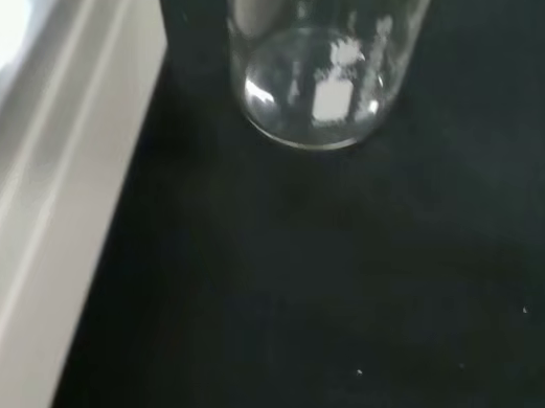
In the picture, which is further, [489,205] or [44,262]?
[489,205]

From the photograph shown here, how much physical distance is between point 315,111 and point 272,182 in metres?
0.03

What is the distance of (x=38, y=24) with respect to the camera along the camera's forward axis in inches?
6.33

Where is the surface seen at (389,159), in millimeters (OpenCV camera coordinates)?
(43, -16, 235)

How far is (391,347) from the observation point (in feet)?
0.66

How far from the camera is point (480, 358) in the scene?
20.1 centimetres

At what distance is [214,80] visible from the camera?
0.25m

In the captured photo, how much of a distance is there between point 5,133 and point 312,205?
107 millimetres

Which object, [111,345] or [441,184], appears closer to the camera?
[111,345]

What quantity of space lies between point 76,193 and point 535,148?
0.16 metres

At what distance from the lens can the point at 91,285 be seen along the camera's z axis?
207 millimetres

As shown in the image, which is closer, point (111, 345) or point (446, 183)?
point (111, 345)

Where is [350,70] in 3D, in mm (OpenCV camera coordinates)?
(25, -42, 203)

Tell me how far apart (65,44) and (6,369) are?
3.35 inches

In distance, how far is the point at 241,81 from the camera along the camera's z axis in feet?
0.75

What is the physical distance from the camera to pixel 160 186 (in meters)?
0.23

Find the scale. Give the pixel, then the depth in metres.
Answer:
[22,201], 0.154 metres

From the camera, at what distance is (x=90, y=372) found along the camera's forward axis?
0.19m
